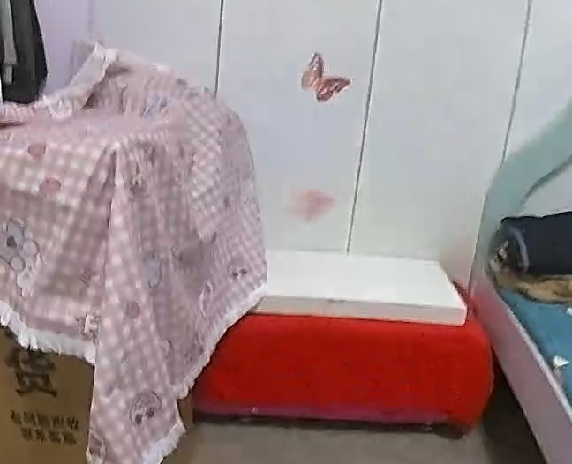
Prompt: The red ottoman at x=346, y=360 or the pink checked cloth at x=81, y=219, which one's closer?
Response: the pink checked cloth

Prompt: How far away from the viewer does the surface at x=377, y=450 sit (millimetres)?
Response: roughly 1352 millimetres

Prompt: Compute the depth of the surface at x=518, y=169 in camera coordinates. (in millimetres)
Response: roughly 1475 millimetres

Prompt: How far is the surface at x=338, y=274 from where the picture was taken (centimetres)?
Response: roughly 143.9 centimetres

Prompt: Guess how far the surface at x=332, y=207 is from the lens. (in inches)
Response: roughly 61.4 inches

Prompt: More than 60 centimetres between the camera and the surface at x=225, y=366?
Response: yes

